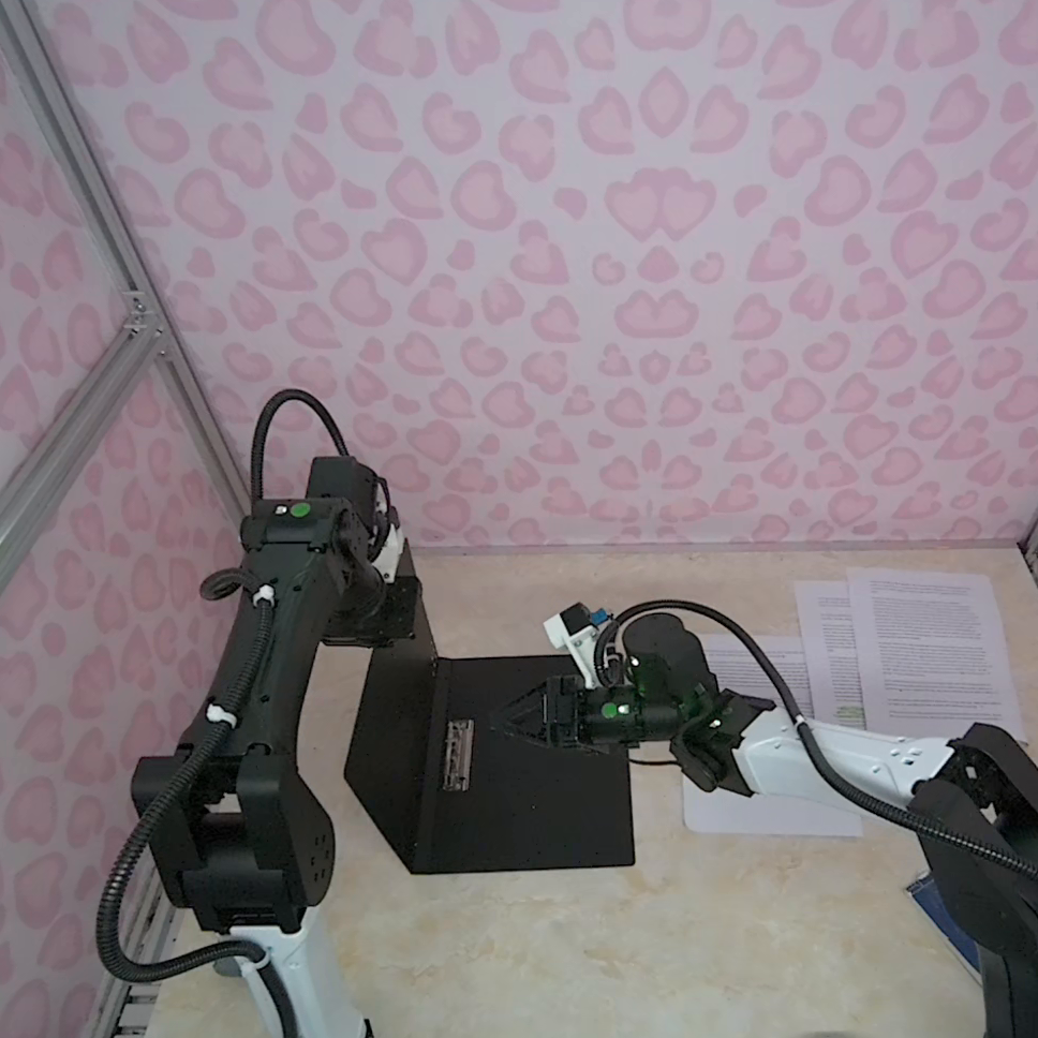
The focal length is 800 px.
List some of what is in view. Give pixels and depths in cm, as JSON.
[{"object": "middle printed paper sheet", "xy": [835, 679], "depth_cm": 107.9}]
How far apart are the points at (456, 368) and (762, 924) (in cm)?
76.6
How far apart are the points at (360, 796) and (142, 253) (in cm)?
66.0
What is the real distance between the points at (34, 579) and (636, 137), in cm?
75.6
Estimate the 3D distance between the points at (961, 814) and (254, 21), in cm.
91.5
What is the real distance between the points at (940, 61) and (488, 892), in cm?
97.4
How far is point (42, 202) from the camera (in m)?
0.79
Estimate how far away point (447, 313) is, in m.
0.97
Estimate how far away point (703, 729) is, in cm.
70.5
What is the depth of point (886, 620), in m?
1.15
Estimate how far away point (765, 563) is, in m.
1.22
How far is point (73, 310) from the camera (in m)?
0.83
